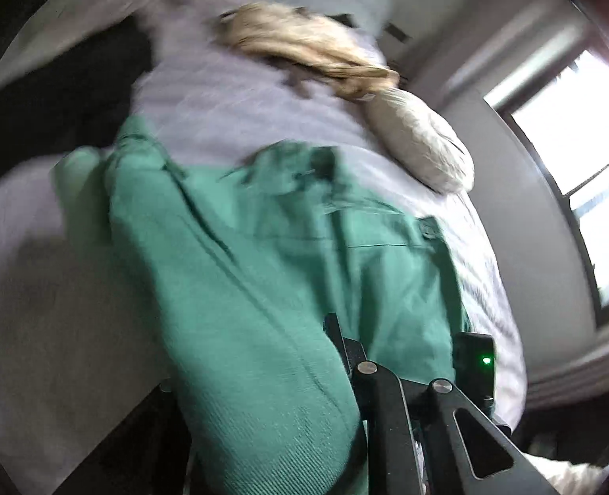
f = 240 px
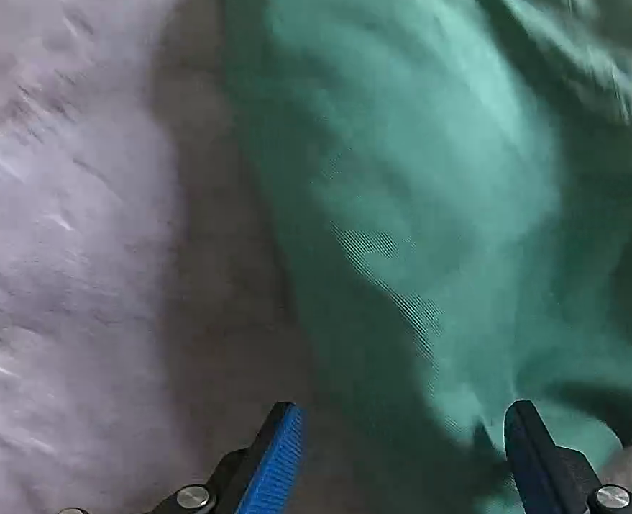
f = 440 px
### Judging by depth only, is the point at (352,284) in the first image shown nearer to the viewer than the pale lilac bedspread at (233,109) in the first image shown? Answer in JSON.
{"result": true}

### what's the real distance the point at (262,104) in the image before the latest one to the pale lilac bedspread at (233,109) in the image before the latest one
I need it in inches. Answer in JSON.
{"result_in": 2.5}

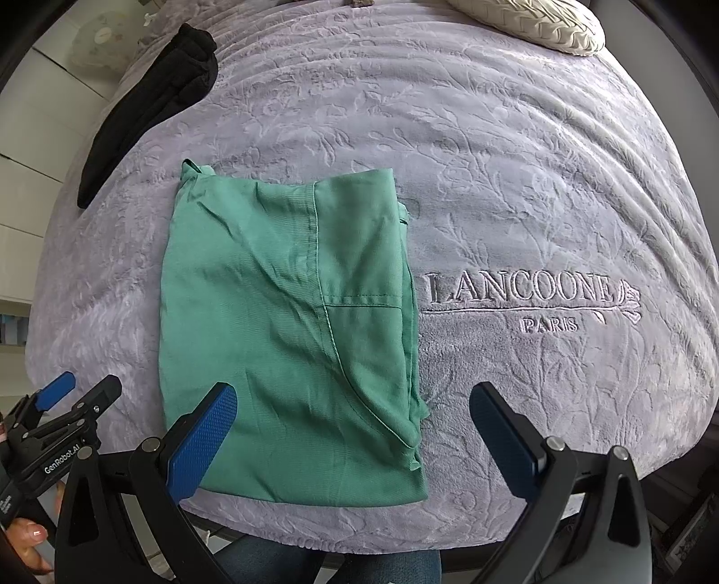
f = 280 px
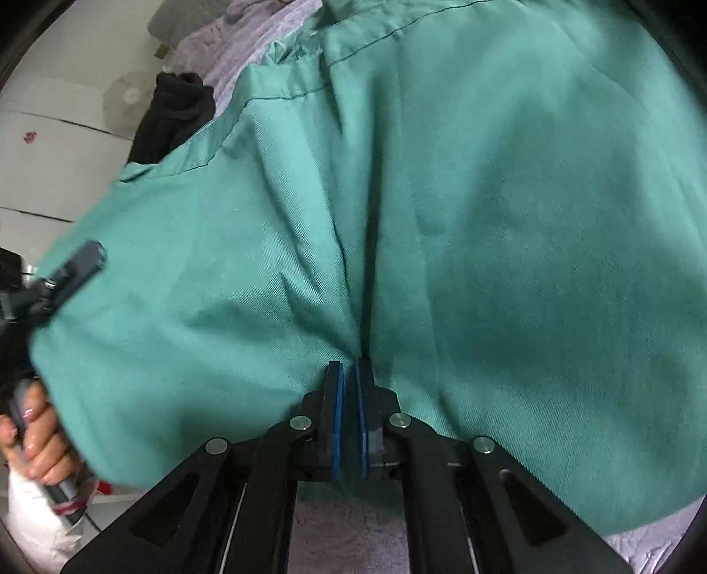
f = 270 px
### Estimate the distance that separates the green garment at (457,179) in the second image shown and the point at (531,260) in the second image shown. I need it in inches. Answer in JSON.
{"result_in": 2.0}

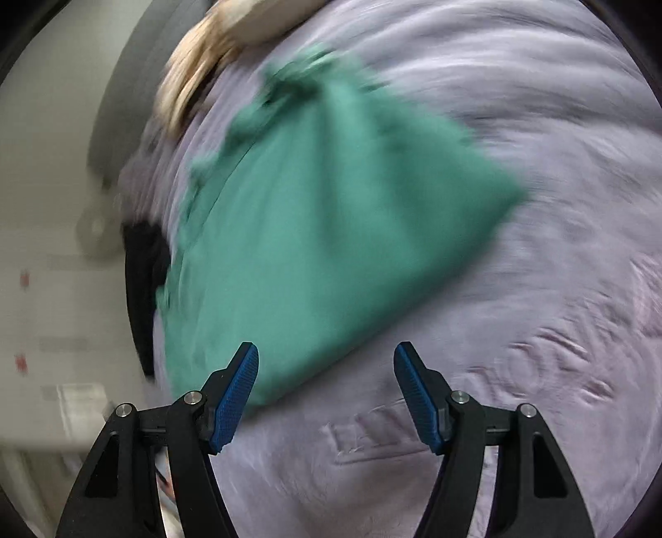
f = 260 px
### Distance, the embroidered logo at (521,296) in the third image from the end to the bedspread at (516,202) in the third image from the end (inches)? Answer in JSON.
{"result_in": 3.9}

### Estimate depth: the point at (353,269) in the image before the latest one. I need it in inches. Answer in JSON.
{"result_in": 5.2}

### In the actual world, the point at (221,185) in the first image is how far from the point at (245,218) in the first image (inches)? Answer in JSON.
{"result_in": 1.8}

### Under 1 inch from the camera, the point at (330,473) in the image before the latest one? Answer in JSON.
{"result": false}

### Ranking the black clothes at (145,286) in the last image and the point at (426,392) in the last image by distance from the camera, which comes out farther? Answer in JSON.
{"result": "black clothes at (145,286) in the last image"}

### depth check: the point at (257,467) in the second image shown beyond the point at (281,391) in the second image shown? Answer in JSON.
{"result": false}

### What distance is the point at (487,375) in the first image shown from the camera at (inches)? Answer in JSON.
{"result_in": 5.5}

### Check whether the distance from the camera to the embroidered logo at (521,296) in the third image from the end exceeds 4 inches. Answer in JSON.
{"result": true}

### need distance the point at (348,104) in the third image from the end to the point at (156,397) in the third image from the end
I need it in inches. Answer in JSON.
{"result_in": 17.3}

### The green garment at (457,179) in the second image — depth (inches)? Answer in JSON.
{"result_in": 6.0}

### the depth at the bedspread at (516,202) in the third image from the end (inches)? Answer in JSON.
{"result_in": 9.1}

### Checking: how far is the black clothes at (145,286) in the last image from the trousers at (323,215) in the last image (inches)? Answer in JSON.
{"result_in": 22.7}

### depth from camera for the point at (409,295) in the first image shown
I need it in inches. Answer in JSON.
{"result_in": 11.8}

